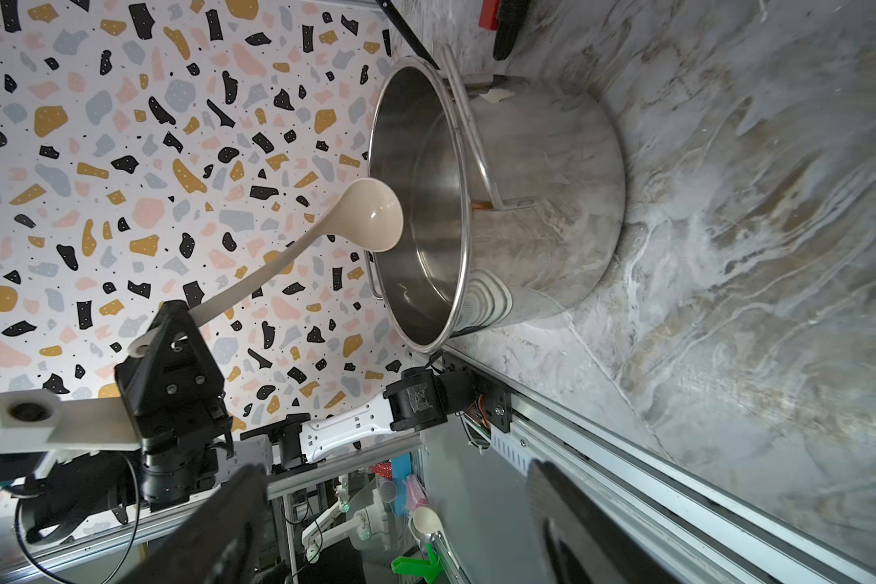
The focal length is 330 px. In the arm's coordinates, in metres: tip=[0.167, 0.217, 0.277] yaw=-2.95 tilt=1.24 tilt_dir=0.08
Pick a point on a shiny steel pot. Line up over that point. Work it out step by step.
Shiny steel pot: at (536, 213)
Going straight down, the gripper lands at: (870, 336)
Offset right in the image ≈ -0.144 m
Offset up in the image ≈ 0.046 m
Image right, in the arm's axes = (cos(yaw), sin(yaw)) = (cos(-2.95), sin(-2.95)) = (-0.982, -0.190)
Image up, in the arm's axes = (-sin(yaw), cos(yaw)) = (0.190, -0.982)
Move = offset right * image right + offset up * image up = -0.144 * (-0.982, -0.190) + 0.046 * (0.190, -0.982) = (0.150, -0.018) m
Goal = tip + move = (0.167, 0.217) + (0.150, -0.018) = (0.317, 0.199) m
Length of the move = sqrt(0.150^2 + (-0.018)^2) = 0.151 m
Lined up to begin with (within 0.02 m)? 0.151 >= 0.02, so no
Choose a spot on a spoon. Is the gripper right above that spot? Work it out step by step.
Spoon: at (376, 215)
Going straight down, the gripper lands at: (870, 336)
Offset right in the image ≈ -0.274 m
Offset up in the image ≈ 0.030 m
Image right, in the arm's axes = (cos(yaw), sin(yaw)) = (cos(-2.95), sin(-2.95)) = (-0.982, -0.190)
Image up, in the arm's axes = (-sin(yaw), cos(yaw)) = (0.190, -0.982)
Move = offset right * image right + offset up * image up = -0.274 * (-0.982, -0.190) + 0.030 * (0.190, -0.982) = (0.275, 0.023) m
Goal = tip + move = (0.167, 0.217) + (0.275, 0.023) = (0.442, 0.240) m
Length of the move = sqrt(0.275^2 + 0.023^2) = 0.276 m
Lined up (within 0.02 m)? 0.276 >= 0.02, so no
